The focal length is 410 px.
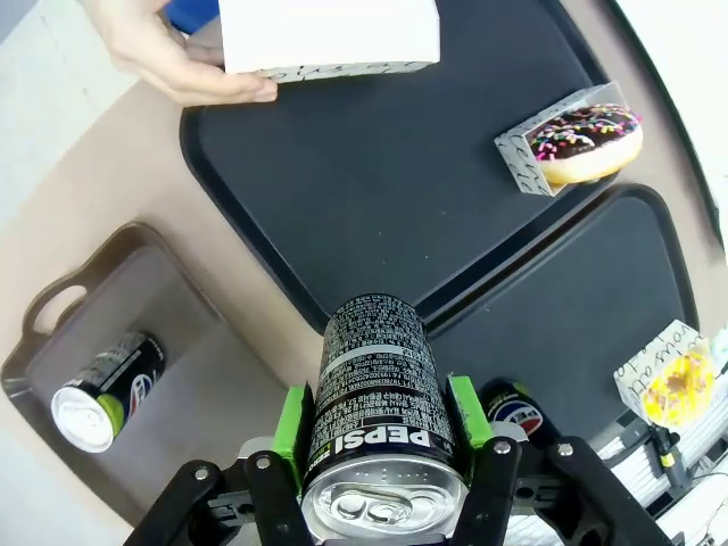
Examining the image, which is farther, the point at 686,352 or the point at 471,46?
the point at 686,352

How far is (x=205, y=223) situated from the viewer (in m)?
0.31

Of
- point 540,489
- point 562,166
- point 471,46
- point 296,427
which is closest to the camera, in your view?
point 540,489

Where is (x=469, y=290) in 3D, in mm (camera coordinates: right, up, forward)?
(90, -10, 344)

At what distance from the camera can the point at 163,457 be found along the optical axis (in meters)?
0.37

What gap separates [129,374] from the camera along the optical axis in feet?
0.87

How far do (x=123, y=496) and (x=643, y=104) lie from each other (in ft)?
2.29

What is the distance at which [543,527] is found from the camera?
0.65m

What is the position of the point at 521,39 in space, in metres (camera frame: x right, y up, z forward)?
(0.132, 0.201, 0.288)

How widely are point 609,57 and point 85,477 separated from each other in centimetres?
69.3

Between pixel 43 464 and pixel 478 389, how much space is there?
53.2cm

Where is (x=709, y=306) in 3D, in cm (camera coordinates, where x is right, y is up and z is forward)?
(42.2, -3.4, 37.6)

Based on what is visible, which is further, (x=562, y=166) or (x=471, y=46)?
(x=471, y=46)

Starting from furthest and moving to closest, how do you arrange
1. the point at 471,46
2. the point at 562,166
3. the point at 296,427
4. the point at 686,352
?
the point at 686,352, the point at 471,46, the point at 562,166, the point at 296,427

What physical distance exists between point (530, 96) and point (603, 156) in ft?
0.34

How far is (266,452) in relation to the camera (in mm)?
108

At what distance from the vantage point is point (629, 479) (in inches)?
25.46

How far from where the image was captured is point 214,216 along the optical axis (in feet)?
1.03

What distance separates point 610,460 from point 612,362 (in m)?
0.38

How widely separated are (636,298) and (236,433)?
424 millimetres

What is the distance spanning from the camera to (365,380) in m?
0.14

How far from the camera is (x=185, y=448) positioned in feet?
1.20

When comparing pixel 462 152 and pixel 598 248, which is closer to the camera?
pixel 462 152
